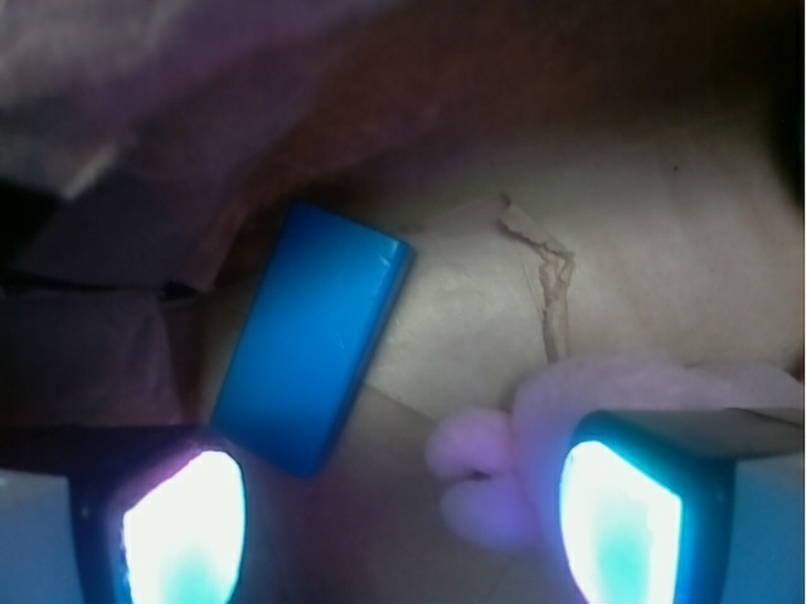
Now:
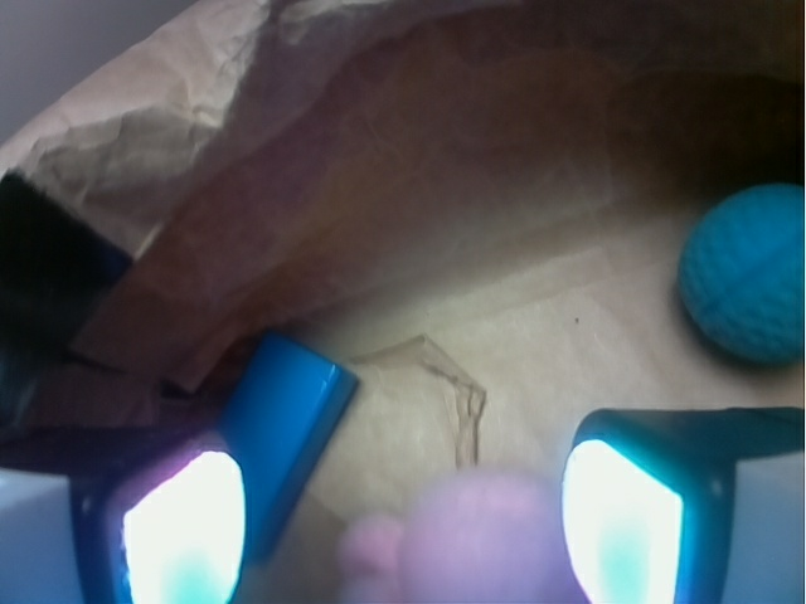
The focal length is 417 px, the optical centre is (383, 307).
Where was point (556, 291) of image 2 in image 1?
[652, 131]
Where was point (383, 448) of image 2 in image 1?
[453, 329]
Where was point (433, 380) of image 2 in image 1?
[507, 247]
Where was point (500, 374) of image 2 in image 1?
[588, 235]
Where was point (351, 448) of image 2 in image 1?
[414, 332]
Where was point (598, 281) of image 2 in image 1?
[700, 120]
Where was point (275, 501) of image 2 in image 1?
[342, 404]
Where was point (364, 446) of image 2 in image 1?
[429, 328]
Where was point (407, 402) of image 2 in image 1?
[476, 274]
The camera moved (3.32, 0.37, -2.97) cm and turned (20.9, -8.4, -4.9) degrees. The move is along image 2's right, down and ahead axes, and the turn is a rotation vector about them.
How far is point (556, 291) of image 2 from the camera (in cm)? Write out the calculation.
Match in image 1: (652, 131)
Lens distortion: too large to triangulate
Depth ≈ 13.0 cm
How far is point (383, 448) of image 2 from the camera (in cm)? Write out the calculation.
Match in image 1: (453, 329)
Lens distortion: small
Without the rotation = (453, 329) rotated by (-20.9, 8.4, 4.9) degrees = (519, 506)
Disparity in x = 519 - 383 = 136 px
Pixels from centre = 519 - 383 = 136 px
Depth = (focal length × move right - pixels from centre × move ahead) / disparity = (417 × 3.32 - 136 × (-2.97)) / 136 = (1384.44 - (-403.92)) / 136 = 1788.36 / 136 = 13.1 cm
